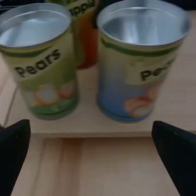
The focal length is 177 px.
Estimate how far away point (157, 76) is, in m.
0.14
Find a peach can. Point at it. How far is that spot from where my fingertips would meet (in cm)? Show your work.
Where the fingertips would meet: at (95, 130), depth ≈ 11.0 cm
Peach can: at (140, 60), depth ≈ 12.2 cm
Ahead = object depth - fingertip depth = 12.2 - 11.0 = 1.2 cm
Right of the fingertips ≈ 3.2 cm
Down from the fingertips ≈ -4.7 cm
Total distance = √(ahead² + right² + down²) = √(1.2² + 3.2² + (-4.7)²) = 5.8 cm
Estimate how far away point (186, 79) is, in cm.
22.2
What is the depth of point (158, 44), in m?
0.11
